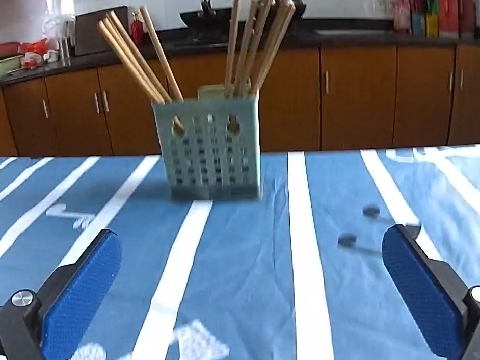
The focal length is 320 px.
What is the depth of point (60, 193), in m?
0.467
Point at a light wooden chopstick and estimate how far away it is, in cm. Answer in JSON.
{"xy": [288, 11], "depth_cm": 30.9}
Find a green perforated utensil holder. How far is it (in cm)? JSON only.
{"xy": [209, 140], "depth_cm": 40.3}
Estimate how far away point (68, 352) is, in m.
0.062
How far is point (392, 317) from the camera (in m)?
0.226
